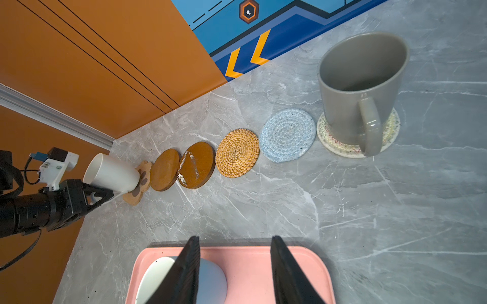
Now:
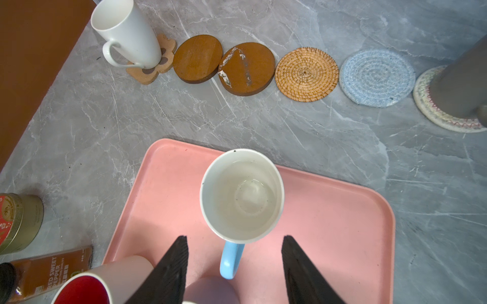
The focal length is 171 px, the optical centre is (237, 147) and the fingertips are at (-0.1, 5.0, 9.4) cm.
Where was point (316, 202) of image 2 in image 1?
[263, 275]
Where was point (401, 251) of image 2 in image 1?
out of view
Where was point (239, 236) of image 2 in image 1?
out of view
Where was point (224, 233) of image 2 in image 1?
out of view
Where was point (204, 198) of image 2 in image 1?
out of view
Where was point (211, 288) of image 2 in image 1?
out of view
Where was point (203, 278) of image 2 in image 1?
out of view
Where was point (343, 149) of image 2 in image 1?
[276, 210]
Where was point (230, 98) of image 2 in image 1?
[189, 193]
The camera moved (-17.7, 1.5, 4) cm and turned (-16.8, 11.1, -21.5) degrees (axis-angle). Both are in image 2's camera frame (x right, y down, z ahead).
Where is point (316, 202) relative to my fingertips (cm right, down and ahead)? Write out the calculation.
Match in image 1: (263, 275)
Lens distortion: small
With the camera's turn undone = (263, 275) rotated by (16.8, -11.1, 21.5) degrees = (195, 206)
Parallax in x = 195 − 316 = -121 px
Pixels from centre = 195 − 237 = -42 px
Depth = (focal length × move right − pixels from centre × move ahead) ÷ parallax = (171 × (-17.7) − (-42) × 4) ÷ (-121) = (-3026.7 − (-168)) ÷ (-121) = -2858.7 ÷ (-121) = 23.6 cm
Right of the camera ≈ 10.9 cm
Down from the camera ≈ 7.1 cm
Offset = (right, down, depth) − fingertips = (10.9, 7.1, 23.6) − (-0.1, 5.0, 9.4) = (11.0, 2.1, 14.2) cm
Would the fingertips close on that exact spot? no
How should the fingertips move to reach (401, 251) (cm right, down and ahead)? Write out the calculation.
Match in image 1: out of view, so can't triangulate
Estimated depth ≈ 21.3 cm
Right of the camera ≈ 20.5 cm
Down from the camera ≈ 12.2 cm
Offset = (right, down, depth) − fingertips = (20.5, 12.2, 21.3) − (-0.1, 5.0, 9.4) = (20.6, 7.2, 11.9) cm
Would the fingertips close on that exact spot? no
